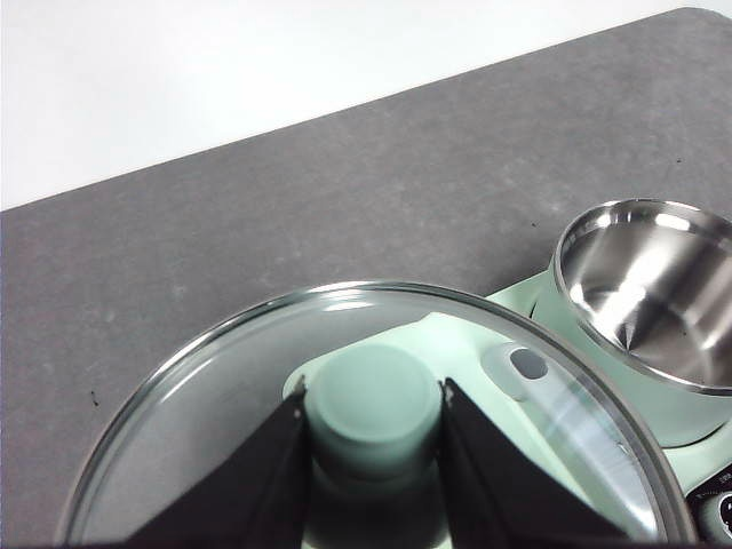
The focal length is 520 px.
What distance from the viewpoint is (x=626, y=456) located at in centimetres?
15.1

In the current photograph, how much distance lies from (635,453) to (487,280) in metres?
0.370

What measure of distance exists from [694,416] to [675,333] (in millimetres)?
102

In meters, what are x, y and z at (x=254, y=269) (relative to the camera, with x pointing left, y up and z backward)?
(0.121, 0.006, -0.523)

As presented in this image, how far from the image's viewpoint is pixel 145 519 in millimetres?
144

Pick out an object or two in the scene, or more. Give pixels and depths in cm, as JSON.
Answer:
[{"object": "small steamer", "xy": [646, 292], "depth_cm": 41.1}, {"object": "lid", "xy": [207, 379], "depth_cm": 16.7}]

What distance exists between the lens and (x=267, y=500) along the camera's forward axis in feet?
0.265

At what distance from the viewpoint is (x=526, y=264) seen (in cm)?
52.8

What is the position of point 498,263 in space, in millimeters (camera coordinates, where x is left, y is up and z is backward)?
(-126, 12, -529)

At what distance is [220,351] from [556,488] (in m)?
0.123

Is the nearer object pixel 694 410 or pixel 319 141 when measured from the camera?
pixel 694 410

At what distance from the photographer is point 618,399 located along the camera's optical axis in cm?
15.9

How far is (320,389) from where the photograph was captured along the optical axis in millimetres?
108

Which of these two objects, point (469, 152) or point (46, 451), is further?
point (469, 152)

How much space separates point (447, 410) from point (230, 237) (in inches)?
18.95

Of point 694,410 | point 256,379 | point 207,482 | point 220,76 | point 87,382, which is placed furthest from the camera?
point 220,76

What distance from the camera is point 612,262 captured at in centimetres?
39.8

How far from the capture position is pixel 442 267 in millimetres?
525
